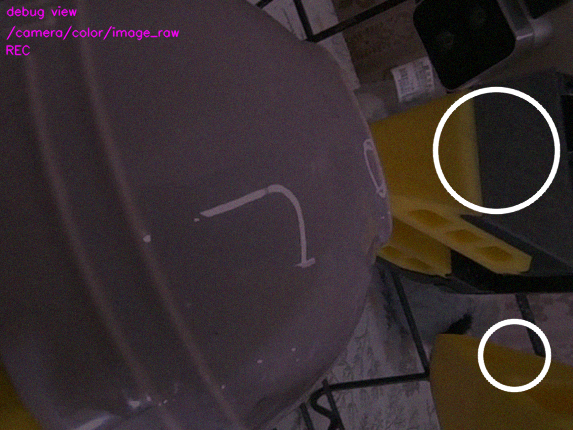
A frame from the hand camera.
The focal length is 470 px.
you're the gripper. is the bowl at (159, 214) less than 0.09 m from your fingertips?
yes
